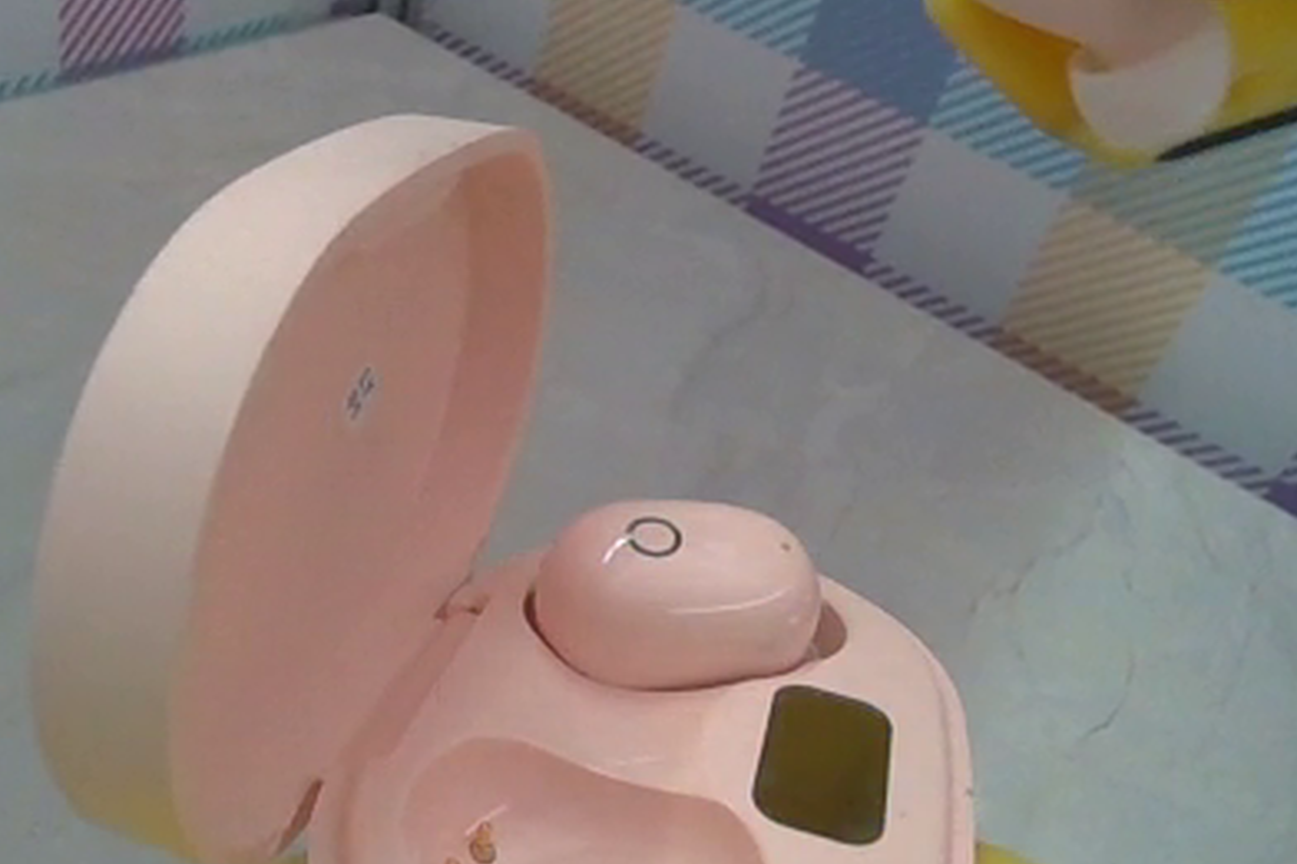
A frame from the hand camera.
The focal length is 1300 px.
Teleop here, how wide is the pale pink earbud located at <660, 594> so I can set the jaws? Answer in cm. 1.4 cm
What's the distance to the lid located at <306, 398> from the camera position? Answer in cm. 7.3 cm
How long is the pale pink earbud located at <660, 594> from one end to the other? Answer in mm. 21 mm
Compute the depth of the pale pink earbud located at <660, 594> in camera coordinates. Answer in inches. 3.6 in
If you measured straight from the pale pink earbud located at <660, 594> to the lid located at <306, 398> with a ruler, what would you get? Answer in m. 0.030 m
